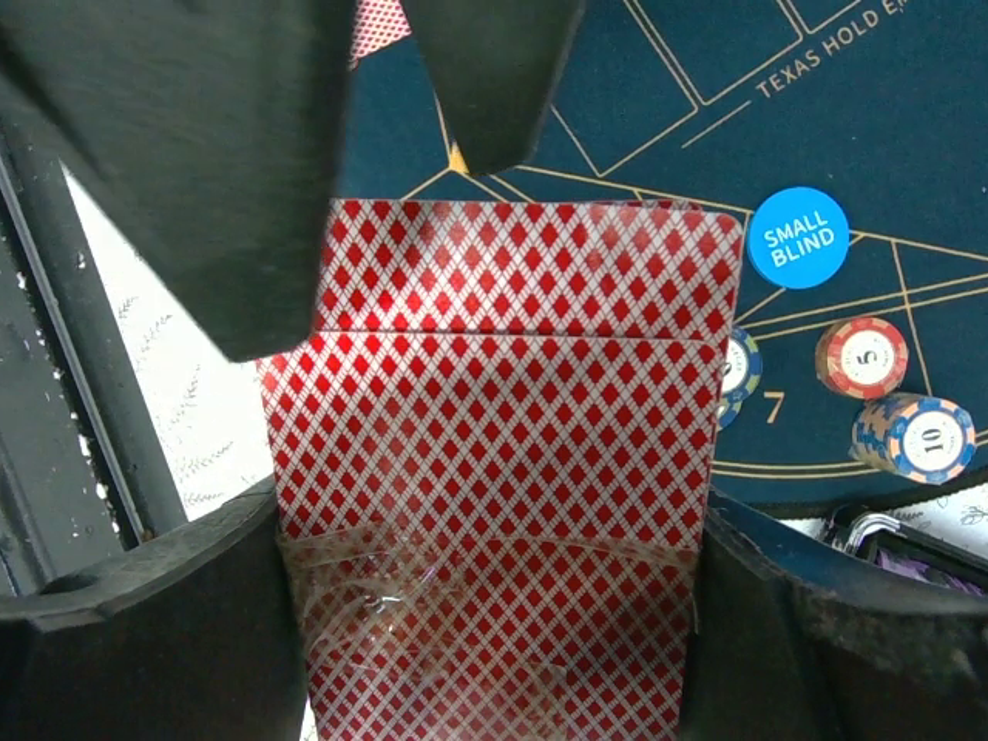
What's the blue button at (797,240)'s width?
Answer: Maybe 5.0cm.
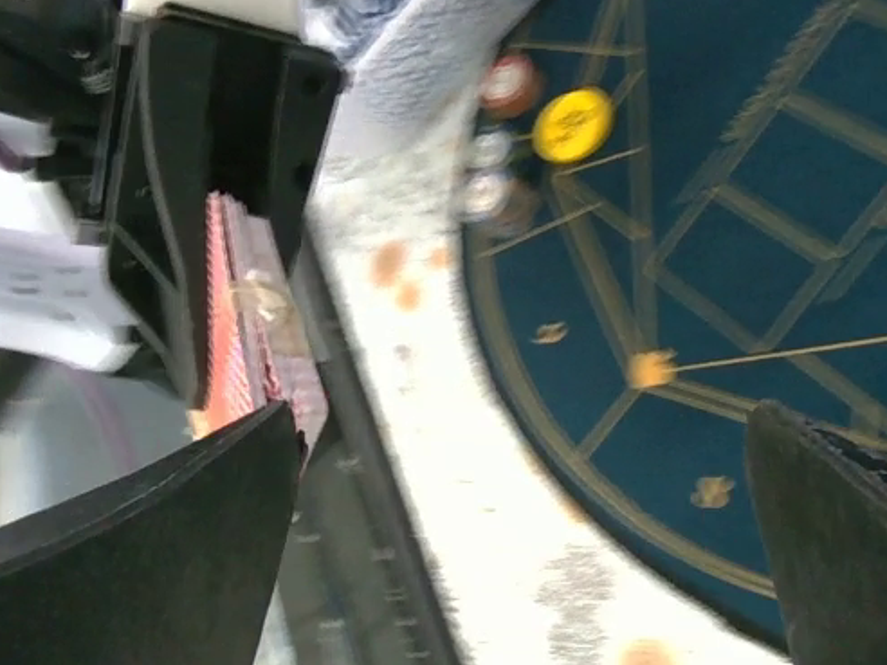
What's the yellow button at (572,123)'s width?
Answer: Maybe 6.1cm.
